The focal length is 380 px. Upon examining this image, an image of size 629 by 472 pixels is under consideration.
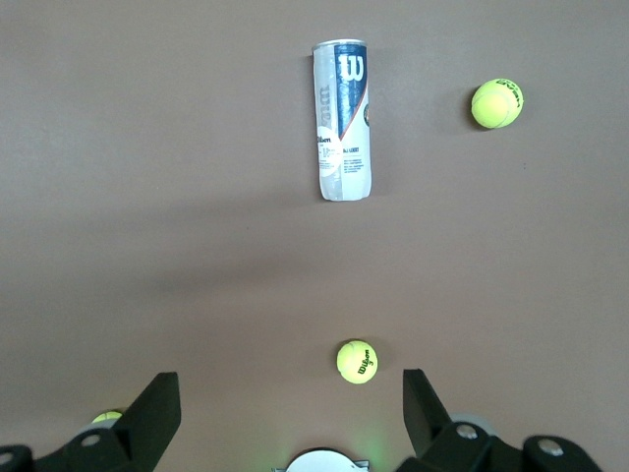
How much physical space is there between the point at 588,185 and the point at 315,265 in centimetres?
45.6

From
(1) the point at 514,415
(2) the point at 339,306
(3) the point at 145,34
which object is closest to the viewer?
(3) the point at 145,34

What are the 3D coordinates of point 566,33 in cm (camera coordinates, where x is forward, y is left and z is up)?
(54.6, -36.2, 29.5)

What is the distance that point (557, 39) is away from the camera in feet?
1.800

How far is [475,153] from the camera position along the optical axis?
1.936 ft

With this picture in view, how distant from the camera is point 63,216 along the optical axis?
61.1cm

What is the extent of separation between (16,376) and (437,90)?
0.873 m

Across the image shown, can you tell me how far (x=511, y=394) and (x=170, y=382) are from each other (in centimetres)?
72.7

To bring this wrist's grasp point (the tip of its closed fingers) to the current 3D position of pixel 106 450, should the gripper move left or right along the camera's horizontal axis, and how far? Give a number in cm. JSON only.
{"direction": "left", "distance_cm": 4.4}

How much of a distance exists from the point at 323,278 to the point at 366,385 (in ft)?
0.733

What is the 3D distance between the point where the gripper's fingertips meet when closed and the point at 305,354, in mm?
534

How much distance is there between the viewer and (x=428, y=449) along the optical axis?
0.101 m

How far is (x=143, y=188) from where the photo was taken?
0.600 m

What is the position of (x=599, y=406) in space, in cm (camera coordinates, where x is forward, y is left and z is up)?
(71.0, -53.2, -31.8)

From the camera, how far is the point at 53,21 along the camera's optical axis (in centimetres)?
53.9

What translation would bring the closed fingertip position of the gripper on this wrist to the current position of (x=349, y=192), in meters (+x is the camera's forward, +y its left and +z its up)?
(0.370, -0.057, 0.123)

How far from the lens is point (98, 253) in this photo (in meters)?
0.627

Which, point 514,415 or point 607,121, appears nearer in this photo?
point 607,121

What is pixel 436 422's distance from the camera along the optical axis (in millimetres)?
114

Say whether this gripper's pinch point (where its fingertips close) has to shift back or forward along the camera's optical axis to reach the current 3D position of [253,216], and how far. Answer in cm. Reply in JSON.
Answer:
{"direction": "forward", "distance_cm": 45.0}

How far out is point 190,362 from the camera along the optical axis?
26.74 inches

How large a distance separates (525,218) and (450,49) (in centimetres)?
29.1

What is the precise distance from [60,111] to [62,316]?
1.124ft

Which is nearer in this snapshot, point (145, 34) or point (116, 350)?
point (145, 34)

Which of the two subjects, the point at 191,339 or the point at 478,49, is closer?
the point at 478,49

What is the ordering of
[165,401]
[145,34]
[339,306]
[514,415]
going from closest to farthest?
[165,401] < [145,34] < [339,306] < [514,415]

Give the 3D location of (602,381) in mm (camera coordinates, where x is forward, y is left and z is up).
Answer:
(696, -529, -265)
